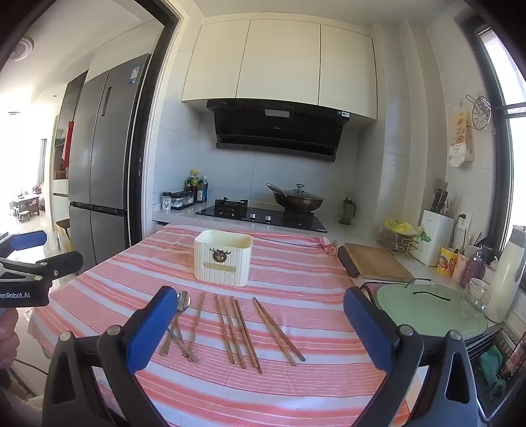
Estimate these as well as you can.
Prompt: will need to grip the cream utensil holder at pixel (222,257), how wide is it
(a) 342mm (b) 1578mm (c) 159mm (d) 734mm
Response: c

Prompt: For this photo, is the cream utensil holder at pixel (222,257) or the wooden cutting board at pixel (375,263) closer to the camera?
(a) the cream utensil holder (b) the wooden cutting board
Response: a

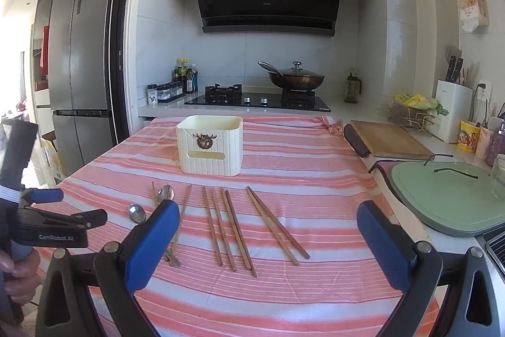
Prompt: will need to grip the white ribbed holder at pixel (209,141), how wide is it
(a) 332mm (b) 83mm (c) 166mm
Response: c

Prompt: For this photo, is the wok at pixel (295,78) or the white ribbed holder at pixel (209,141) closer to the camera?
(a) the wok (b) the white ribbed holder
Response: b

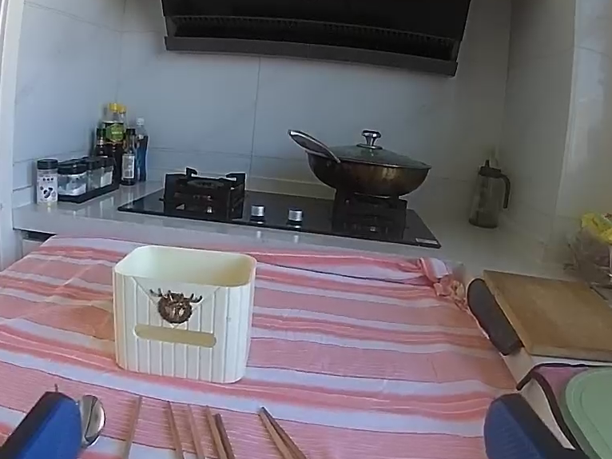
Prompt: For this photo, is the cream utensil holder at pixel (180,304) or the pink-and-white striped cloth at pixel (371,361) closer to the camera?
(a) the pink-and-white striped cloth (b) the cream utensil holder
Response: b

